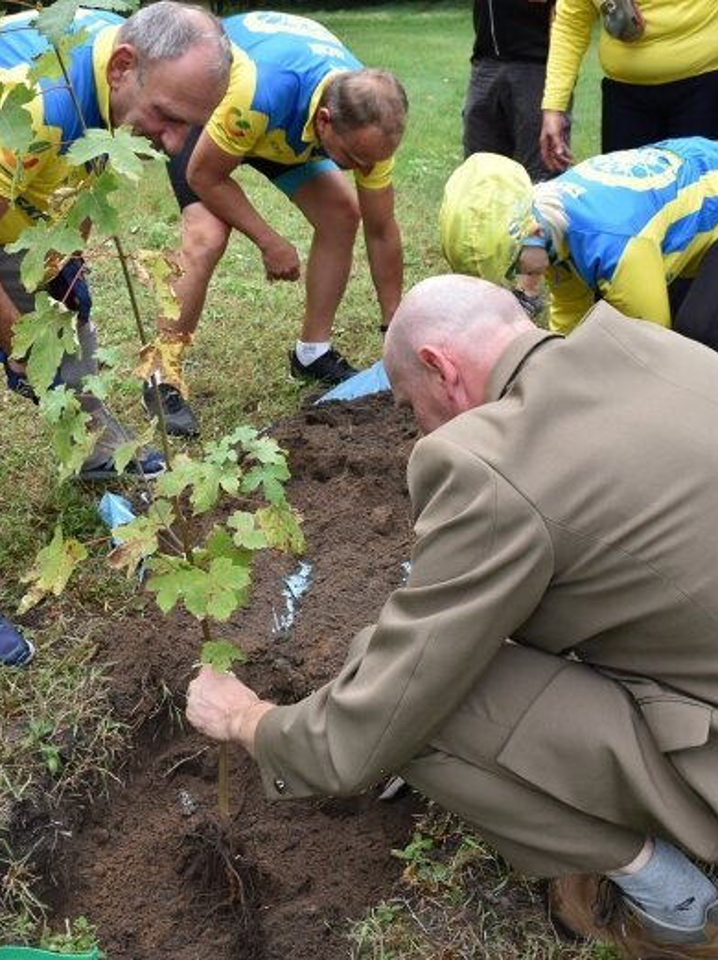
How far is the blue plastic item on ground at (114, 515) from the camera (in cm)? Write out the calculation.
Edges: (105, 492), (124, 525)
Actual size ≈ 11.2 cm
Apparent size = √((124 − 105)² + (525 − 492)²) = 38 px
Focal length ≈ 1050 px
Depth = focal length × actual size / apparent size = 1050 × 11.2 / 38 = 309.5 cm
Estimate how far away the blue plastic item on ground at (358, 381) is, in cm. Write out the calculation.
Edges: (317, 399), (387, 377)
Actual size ≈ 27.0 cm
Apparent size = √((387 − 317)² + (399 − 377)²) = 73 px
Depth = focal length × actual size / apparent size = 1050 × 27.0 / 73 = 388.4 cm
